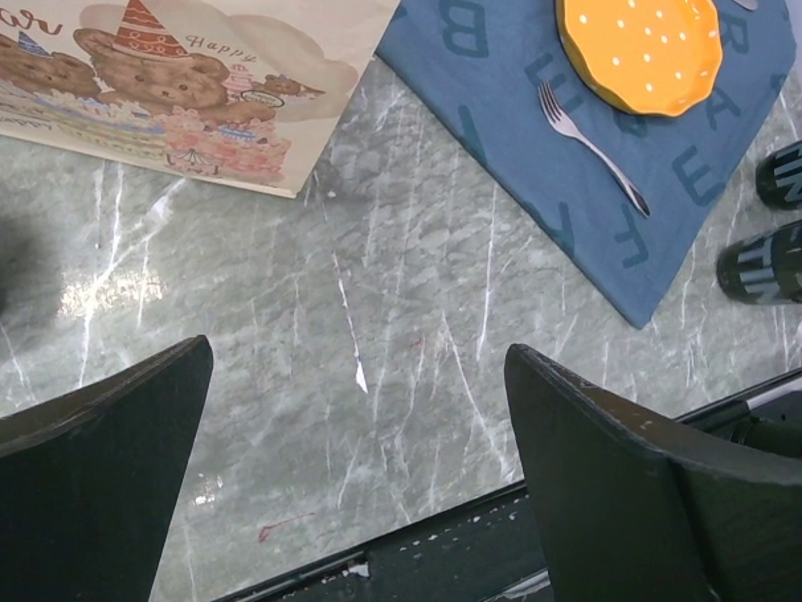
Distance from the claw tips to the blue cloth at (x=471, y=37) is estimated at 15.4 inches.
